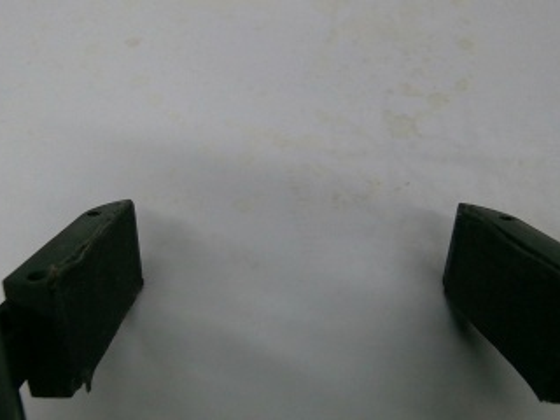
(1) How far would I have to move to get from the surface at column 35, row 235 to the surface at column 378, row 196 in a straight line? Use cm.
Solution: around 10.9 cm
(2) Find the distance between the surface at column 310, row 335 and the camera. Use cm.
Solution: around 10.8 cm
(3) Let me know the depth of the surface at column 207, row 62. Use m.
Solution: around 0.145 m
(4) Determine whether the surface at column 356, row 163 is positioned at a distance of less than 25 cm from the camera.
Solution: yes
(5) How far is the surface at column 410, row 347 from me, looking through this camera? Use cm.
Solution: around 10.8 cm
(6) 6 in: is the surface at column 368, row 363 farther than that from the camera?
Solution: no
